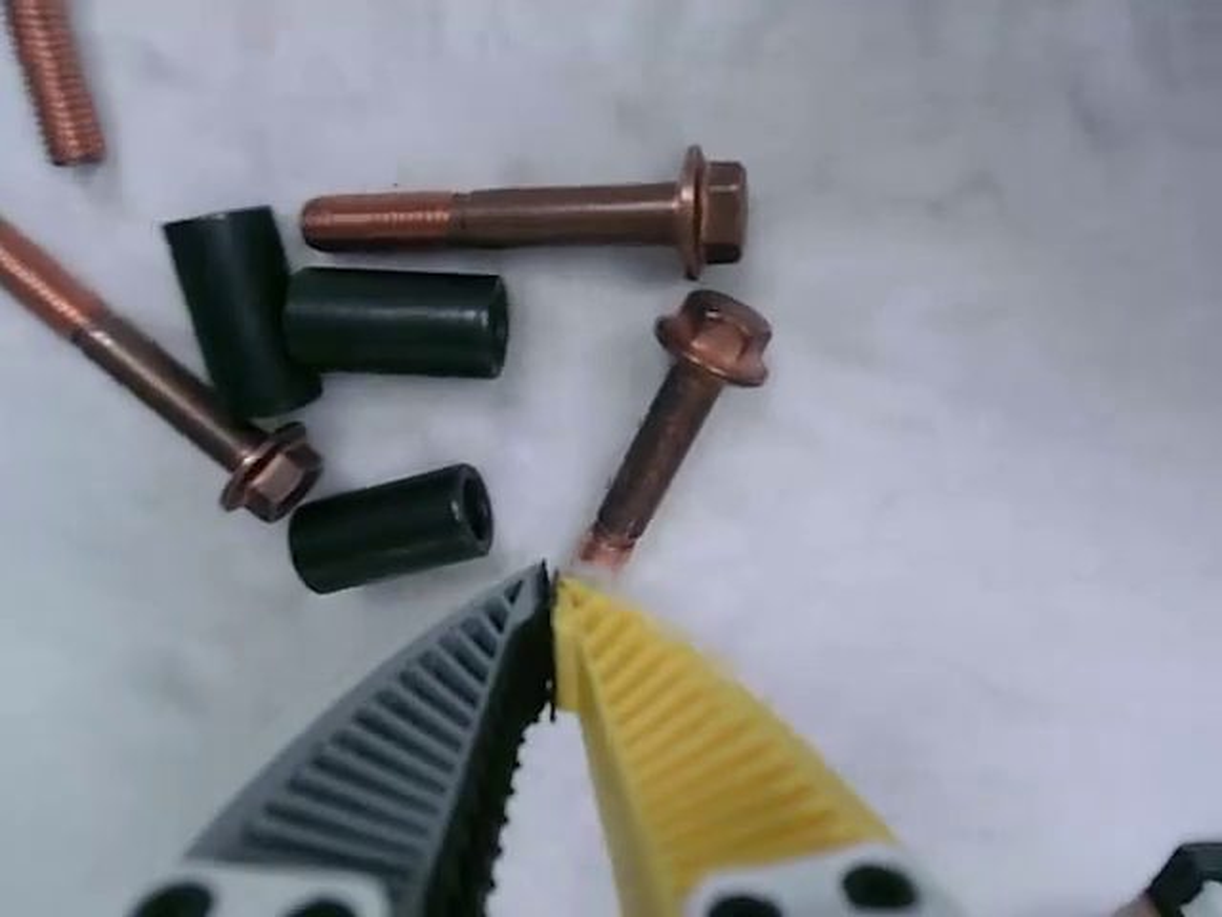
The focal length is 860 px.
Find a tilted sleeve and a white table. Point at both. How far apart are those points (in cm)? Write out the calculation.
Tilted sleeve: at (239, 306), depth ~ 13.9 cm
White table: at (993, 344), depth ~ 14.9 cm
Offset across the image ~ 12.5 cm
Depth offset = 14.9 - 13.9 = 1.0 cm
Straight-line distance = sqrt(offset across the image**2 + depth offset**2) = sqrt(12.5**2 + 1.0**2) = 12.5 cm
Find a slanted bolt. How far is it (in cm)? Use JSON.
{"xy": [163, 383], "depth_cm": 15.1}
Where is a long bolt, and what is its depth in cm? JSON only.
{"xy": [506, 214], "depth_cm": 13.4}
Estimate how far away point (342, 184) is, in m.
0.147
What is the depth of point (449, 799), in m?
0.087
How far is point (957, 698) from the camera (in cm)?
17.4
